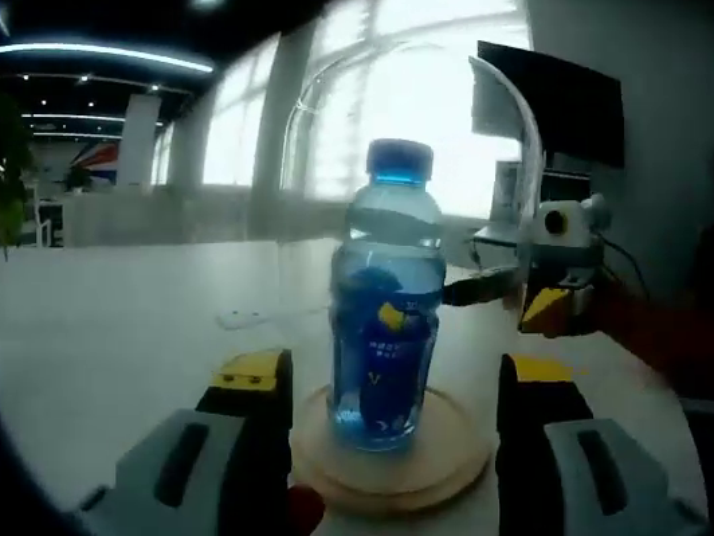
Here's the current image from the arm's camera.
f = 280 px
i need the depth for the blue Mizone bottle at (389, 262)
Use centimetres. I'd estimate 13.8 centimetres.
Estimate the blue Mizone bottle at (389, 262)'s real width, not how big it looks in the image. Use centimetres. Roughly 6.0 centimetres.
